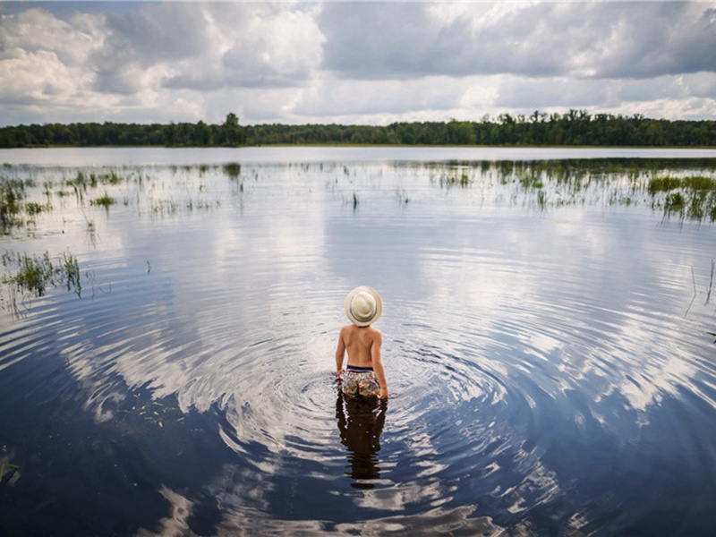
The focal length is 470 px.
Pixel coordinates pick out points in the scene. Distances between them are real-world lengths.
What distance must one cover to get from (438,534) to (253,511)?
1.81m

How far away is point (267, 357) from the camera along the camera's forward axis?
7930mm

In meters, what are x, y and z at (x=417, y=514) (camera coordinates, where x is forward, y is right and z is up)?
(4.64, 0.58, -2.40)

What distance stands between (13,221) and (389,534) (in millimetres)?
23091

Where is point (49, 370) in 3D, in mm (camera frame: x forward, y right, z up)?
(7441, -4833, -1606)

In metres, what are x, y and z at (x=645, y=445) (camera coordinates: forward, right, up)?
(5.75, 3.49, -2.14)

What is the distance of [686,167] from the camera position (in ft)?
158

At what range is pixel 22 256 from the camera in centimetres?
1482

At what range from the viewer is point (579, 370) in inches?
301

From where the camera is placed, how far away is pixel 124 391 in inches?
271

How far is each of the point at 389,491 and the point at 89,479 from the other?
3218 mm

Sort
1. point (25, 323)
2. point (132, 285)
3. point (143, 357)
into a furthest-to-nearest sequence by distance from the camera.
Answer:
point (132, 285) → point (25, 323) → point (143, 357)

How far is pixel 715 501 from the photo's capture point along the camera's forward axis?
4.82 m

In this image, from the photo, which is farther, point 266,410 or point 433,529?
point 266,410

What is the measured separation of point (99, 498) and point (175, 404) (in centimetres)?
176

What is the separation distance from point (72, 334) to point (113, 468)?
4.58m

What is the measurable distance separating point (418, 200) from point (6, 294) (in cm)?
2158

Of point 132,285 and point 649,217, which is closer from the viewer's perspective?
point 132,285

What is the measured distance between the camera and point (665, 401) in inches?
264

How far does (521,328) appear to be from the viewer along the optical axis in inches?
367

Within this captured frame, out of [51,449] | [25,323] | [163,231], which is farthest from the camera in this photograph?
[163,231]

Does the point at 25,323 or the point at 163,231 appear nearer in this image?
the point at 25,323

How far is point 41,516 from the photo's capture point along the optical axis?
15.1ft
